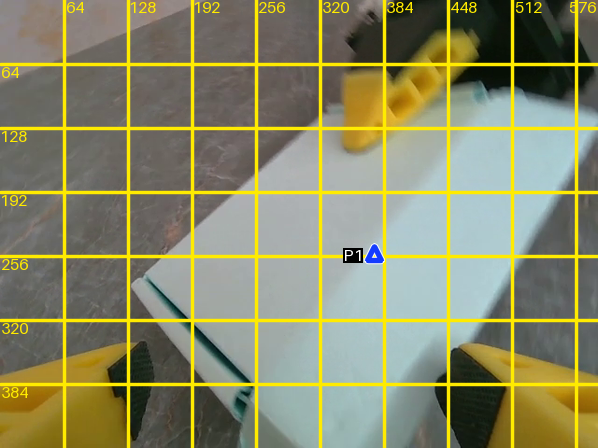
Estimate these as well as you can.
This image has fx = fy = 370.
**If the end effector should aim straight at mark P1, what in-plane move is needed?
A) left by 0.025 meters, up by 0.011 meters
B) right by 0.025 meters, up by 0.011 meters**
B) right by 0.025 meters, up by 0.011 meters

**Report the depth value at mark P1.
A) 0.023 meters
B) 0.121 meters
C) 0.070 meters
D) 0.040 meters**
B) 0.121 meters

